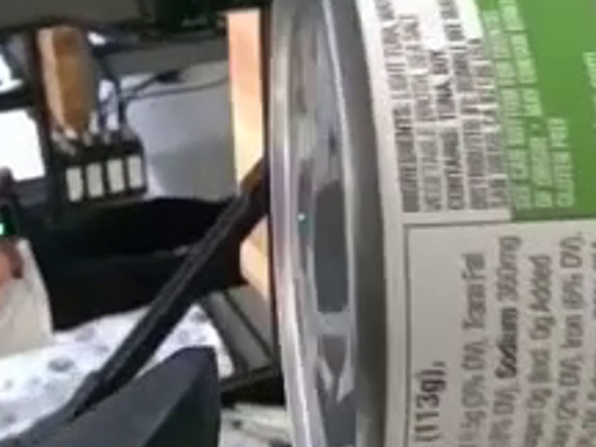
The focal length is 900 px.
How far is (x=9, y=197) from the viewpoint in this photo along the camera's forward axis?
1.998m

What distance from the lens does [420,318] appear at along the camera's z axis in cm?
8.9

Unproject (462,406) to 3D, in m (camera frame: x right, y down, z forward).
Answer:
(0.017, 0.019, 0.091)

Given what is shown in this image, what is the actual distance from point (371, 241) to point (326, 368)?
30 millimetres

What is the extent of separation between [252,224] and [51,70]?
46.18 inches

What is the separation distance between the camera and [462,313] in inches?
3.48

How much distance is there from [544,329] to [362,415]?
2.1cm

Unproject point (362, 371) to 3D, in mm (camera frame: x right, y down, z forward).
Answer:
(7, 15, 91)

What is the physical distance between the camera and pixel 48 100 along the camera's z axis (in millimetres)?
1885

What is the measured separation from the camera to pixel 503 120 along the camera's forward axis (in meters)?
0.090

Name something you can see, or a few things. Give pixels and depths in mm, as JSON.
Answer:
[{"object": "green-label tin", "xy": [484, 246], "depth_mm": 88}]

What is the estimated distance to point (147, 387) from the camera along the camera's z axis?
0.093 metres

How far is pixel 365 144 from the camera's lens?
0.293 ft

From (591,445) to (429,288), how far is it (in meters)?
0.026

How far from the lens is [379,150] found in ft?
0.292
